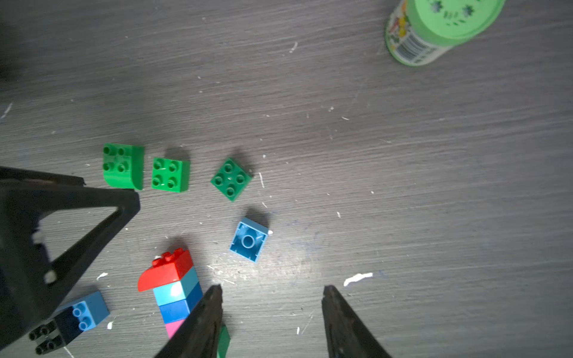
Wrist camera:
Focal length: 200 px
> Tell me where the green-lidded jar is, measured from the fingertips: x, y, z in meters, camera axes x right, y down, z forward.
(0.120, -0.164, 0.063)
